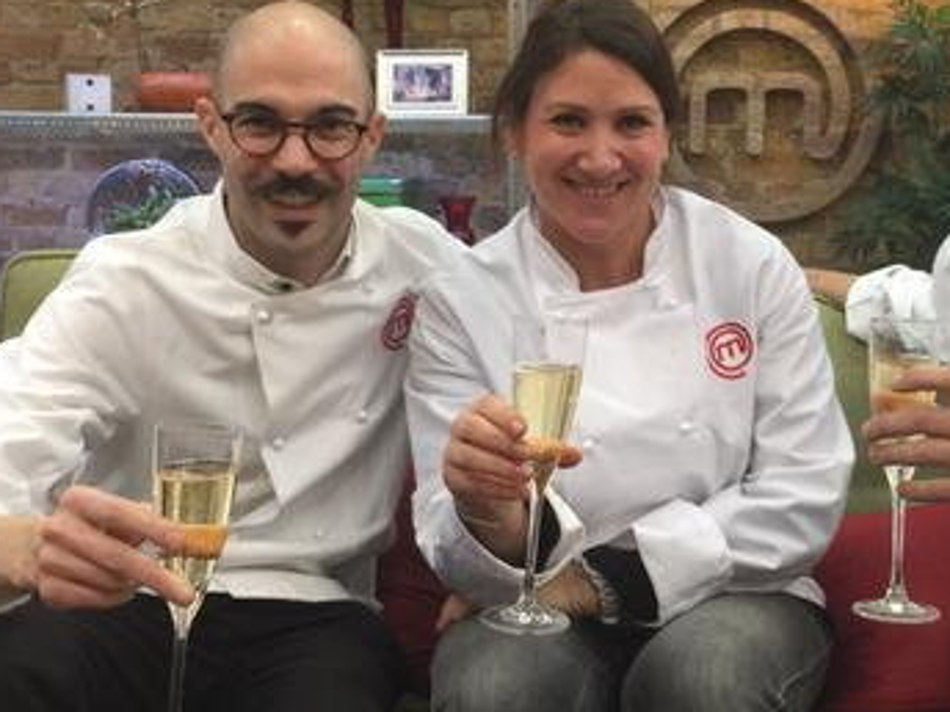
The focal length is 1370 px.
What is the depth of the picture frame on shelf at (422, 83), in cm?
412.1
